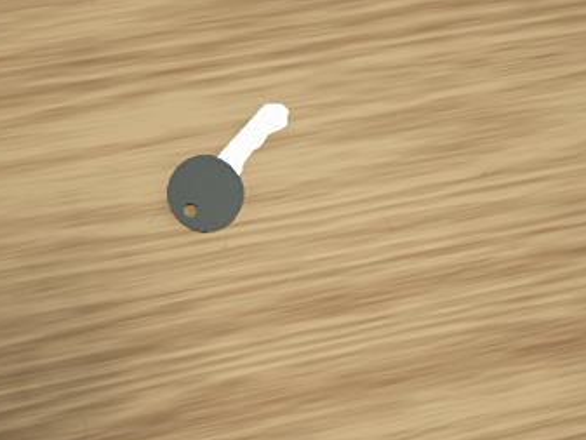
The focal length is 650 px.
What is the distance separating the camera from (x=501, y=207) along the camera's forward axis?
206 millimetres

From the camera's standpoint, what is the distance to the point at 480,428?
0.196 meters

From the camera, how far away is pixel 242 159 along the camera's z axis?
0.193 m

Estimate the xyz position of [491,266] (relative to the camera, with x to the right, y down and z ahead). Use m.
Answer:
(0.061, 0.015, 0.203)

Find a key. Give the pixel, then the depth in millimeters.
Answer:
[219, 176], 191 millimeters

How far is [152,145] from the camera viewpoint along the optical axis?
19.2cm

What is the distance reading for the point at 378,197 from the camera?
20.1 cm

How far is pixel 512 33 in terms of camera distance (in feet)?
0.701

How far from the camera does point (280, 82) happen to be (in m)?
0.200

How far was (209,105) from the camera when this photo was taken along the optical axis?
19.6cm

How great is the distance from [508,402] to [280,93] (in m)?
0.118

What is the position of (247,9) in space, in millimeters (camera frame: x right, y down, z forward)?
(-14, -63, 201)
